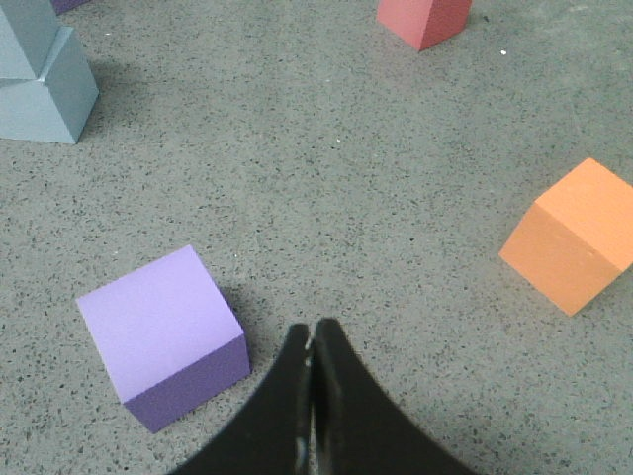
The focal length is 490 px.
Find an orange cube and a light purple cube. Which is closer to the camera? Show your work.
Orange cube: pixel (574, 237), depth ≈ 28.2 cm
Light purple cube: pixel (163, 335), depth ≈ 23.3 cm
Comparison: 23.3 < 28.2
Closer to the camera: light purple cube
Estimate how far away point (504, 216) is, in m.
0.359
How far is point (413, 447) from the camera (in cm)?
6.8
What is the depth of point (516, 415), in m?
0.279
